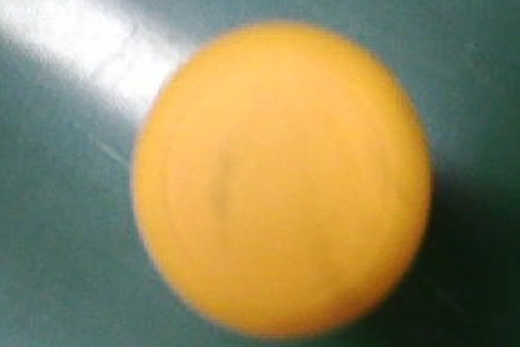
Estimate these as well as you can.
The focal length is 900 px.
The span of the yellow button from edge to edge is 3.8 centimetres.
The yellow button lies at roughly 11.1 centimetres from the camera.
